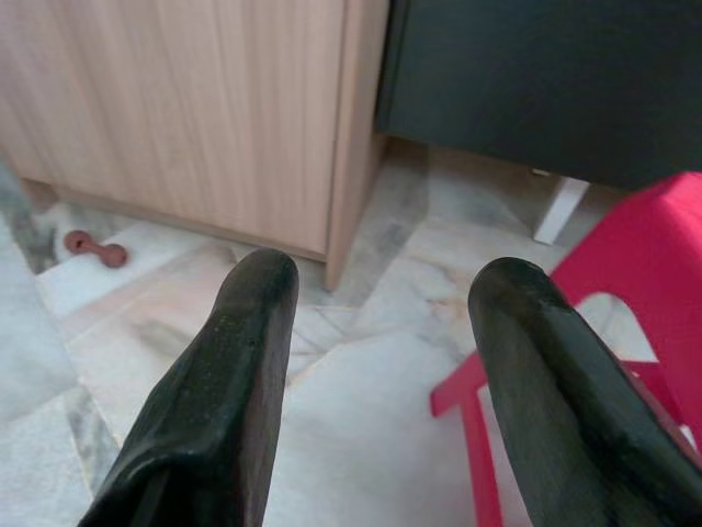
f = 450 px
Q1. Kindly provide the distance between point (376, 18) and point (332, 440). [millimeters]
A1. 529 millimetres.

Q2. Compute the depth of point (332, 440) in camera coordinates. [millimeters]
A2. 598 millimetres.

Q3. distance camera point (283, 334)
[millimeters]
A3. 93 millimetres.

Q4. Say which is nearer to the lens: point (376, 18) or point (250, 199).
A4. Point (376, 18).

Q5. What distance is point (545, 225) from the camera at (millimeters)?
A5. 842 millimetres.

Q6. What's the camera depth reading for point (51, 261) (millimeters)?
A6. 739 millimetres.

Q7. How far away does point (394, 286) sit from the point where this was shot (millimeters)?
A7. 780 millimetres.

Q8. distance from point (51, 261) to point (545, 225) (millimeters)?
A8. 884 millimetres.

